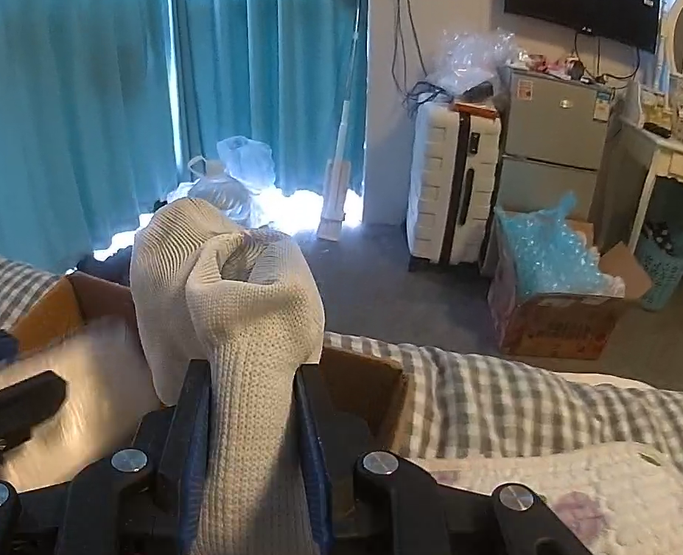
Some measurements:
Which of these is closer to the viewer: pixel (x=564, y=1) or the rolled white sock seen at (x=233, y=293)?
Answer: rolled white sock seen at (x=233, y=293)
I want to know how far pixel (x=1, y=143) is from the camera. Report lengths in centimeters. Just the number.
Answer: 100
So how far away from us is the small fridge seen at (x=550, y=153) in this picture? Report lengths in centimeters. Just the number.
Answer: 146
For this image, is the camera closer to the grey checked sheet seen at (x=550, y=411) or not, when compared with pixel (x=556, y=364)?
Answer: yes
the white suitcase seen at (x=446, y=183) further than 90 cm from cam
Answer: yes
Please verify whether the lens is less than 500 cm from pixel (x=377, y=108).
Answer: yes
